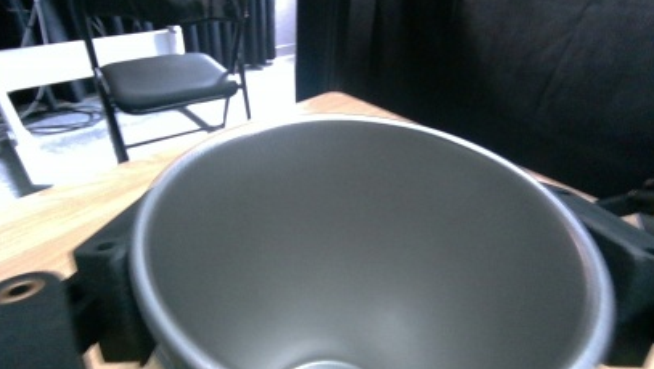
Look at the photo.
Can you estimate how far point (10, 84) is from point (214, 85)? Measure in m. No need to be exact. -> 0.9 metres
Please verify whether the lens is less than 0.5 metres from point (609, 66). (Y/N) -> N
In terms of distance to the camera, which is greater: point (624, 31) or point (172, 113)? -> point (172, 113)
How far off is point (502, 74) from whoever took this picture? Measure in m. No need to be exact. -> 1.2 metres
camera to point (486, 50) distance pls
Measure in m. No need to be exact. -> 1.2 metres
